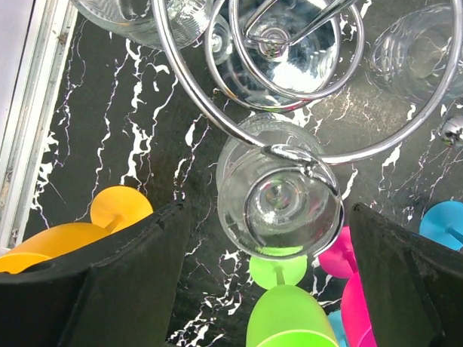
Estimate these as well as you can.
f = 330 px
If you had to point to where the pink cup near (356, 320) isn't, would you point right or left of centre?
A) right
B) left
B

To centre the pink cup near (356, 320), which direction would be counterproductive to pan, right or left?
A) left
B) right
A

